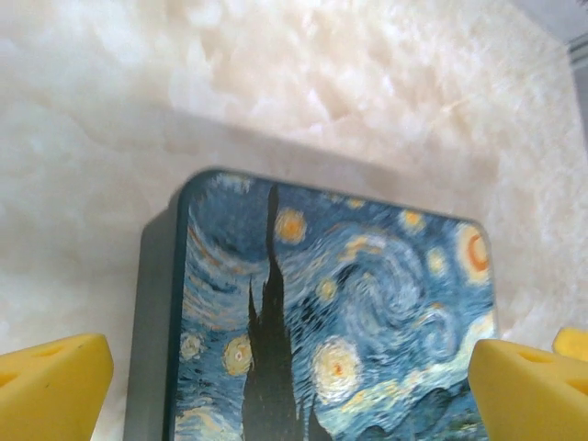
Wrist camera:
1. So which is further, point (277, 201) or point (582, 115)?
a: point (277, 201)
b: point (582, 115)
b
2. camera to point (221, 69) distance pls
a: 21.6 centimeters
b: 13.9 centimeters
a
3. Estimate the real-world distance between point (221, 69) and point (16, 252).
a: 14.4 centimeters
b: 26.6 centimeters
a
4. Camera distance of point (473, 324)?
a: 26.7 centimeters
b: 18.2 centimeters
b
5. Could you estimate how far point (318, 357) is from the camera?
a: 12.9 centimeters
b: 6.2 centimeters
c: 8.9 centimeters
a
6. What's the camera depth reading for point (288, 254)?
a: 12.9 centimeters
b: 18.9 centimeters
a
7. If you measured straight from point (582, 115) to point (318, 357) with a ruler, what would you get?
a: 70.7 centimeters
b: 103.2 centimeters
a
